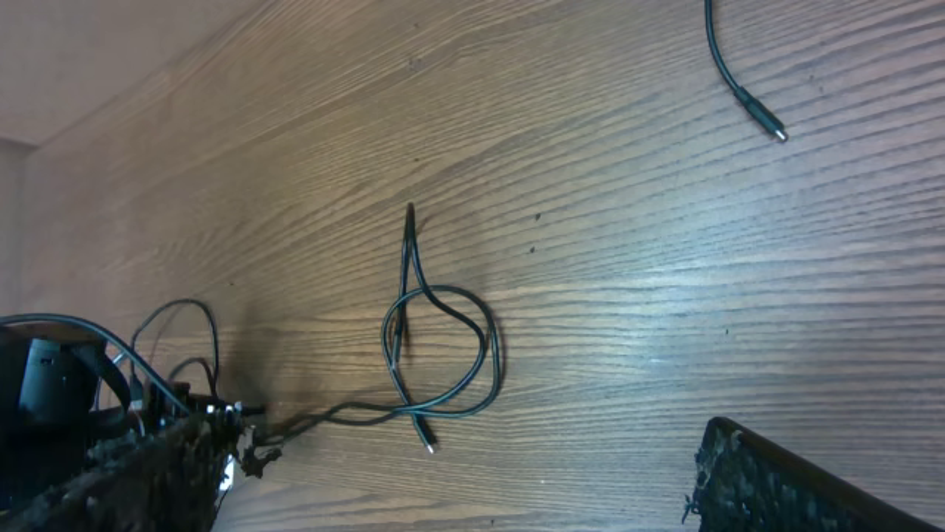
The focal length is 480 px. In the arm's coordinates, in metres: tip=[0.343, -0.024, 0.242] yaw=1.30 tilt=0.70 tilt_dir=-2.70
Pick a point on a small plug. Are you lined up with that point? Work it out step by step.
Small plug: at (759, 111)
Going straight down, the gripper lands at: (656, 345)
Error right in the picture ≈ 0.065 m
Error up in the picture ≈ 0.145 m
Picture right, in the arm's axes = (cos(yaw), sin(yaw)) = (cos(1.30), sin(1.30)) = (0.267, 0.964)
Picture up, in the arm's axes = (-sin(yaw), cos(yaw)) = (-0.964, 0.267)
Move = error right × picture right + error up × picture up = 0.065 × (0.267, 0.964) + 0.145 × (-0.964, 0.267) = (-0.122, 0.101) m
New position = tip + move = (0.343, -0.024) + (-0.122, 0.101) = (0.221, 0.077) m
Length of the move = √((-0.122)² + 0.101²) = 0.158 m
Lined up (within 0.02 m)? 0.158 ≥ 0.02, so no
